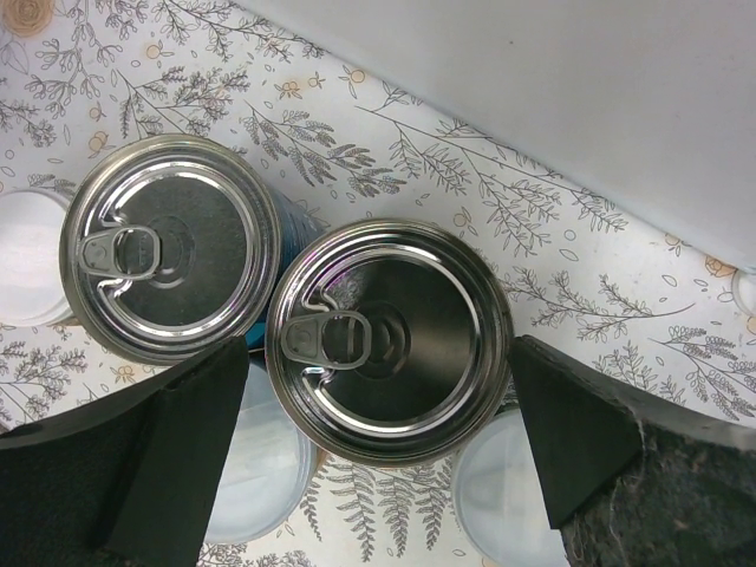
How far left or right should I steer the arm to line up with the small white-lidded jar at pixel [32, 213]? Probably 0.163 metres to the left.
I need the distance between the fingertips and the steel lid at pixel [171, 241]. Distance is 0.089 metres.
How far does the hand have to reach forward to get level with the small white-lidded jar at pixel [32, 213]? 0.082 metres.
